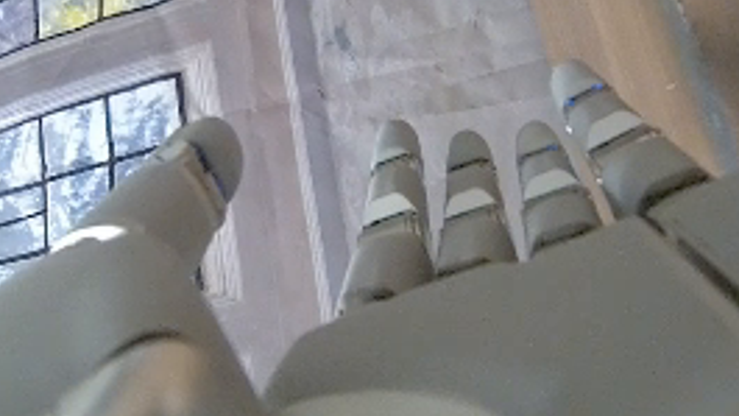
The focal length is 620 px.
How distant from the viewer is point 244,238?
490 mm

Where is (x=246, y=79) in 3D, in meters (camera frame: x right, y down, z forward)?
(-0.102, -0.100, 0.507)

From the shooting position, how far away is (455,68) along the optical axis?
1.587 feet

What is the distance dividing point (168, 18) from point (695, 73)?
443 millimetres

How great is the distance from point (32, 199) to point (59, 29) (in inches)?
5.58

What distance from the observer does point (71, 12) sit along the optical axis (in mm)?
550

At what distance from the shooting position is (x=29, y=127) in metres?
0.546

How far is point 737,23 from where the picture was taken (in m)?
0.169

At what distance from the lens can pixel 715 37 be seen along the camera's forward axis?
0.605 ft

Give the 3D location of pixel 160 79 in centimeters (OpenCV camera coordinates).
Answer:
(-17.8, -10.2, 52.0)

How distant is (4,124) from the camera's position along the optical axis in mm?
554

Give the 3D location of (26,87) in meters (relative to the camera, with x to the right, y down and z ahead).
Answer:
(-0.308, -0.101, 0.552)

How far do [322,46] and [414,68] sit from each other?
7.9cm

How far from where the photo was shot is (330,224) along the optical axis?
18.91 inches

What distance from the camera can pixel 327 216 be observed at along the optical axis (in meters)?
0.482
